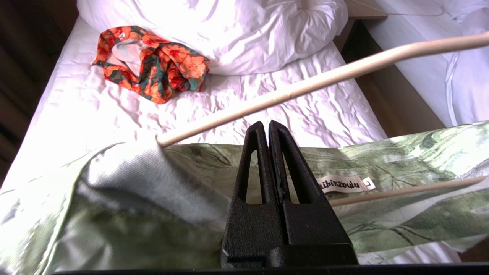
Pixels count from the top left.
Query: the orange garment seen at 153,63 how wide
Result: 22.3 cm
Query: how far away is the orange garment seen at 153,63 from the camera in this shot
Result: 82.6 cm
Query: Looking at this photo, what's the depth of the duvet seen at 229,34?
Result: 85.9 cm
